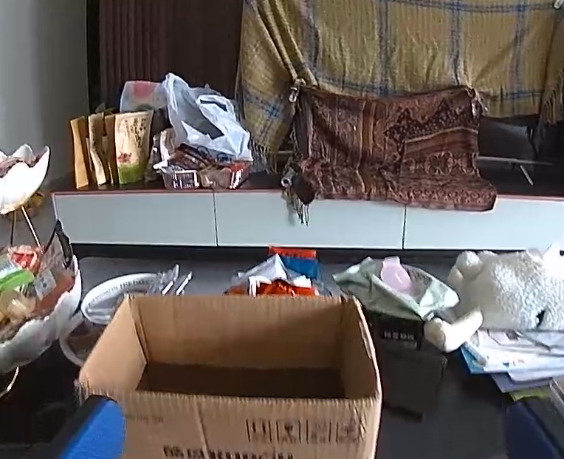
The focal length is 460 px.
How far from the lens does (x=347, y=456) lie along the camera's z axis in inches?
12.53

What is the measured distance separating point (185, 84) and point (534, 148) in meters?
1.397

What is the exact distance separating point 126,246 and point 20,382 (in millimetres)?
1151

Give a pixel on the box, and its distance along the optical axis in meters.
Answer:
(247,431), 0.311 meters

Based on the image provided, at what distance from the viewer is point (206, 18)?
67.50 inches

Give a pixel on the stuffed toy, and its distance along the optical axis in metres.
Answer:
(541, 289), 0.537 metres

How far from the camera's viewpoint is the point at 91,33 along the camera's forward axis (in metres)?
3.597

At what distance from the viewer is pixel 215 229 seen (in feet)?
5.211

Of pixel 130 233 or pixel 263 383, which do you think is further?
pixel 130 233

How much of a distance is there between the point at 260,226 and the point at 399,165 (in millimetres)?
576

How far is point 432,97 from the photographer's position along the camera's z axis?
1.567 m

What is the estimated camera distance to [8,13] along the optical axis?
2482 mm

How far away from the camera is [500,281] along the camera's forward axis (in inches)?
21.78

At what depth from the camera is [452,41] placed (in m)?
1.499

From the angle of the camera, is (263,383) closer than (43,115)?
Yes

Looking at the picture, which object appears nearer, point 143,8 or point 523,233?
point 523,233

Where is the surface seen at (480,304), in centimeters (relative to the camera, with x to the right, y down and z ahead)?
(26.8, 9.9, 56.6)

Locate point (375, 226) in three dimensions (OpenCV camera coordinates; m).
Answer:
(0.318, -0.012, 1.531)

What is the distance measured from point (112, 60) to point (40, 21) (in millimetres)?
1794
